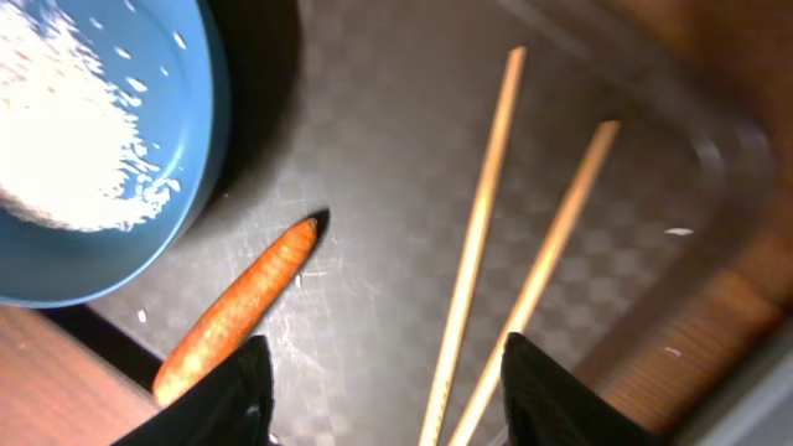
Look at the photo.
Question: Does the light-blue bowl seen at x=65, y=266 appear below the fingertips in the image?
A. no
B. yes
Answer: A

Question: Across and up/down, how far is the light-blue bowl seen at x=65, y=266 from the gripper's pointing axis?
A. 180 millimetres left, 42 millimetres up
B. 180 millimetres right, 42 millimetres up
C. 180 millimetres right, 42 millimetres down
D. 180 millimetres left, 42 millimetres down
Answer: D

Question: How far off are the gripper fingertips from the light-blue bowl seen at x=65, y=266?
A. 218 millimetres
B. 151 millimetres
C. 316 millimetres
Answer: A

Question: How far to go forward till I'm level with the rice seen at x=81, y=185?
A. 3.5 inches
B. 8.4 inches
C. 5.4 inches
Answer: C

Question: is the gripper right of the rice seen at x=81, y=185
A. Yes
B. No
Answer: A

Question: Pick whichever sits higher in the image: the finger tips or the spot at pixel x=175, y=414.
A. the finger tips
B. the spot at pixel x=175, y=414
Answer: A

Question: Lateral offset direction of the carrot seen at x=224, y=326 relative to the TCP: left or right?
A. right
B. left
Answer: B

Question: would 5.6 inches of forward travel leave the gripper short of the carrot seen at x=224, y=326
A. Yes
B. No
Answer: B

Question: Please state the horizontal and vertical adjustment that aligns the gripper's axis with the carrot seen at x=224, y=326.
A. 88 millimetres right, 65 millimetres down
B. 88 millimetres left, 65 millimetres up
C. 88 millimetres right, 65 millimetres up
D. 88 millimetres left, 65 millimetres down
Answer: D

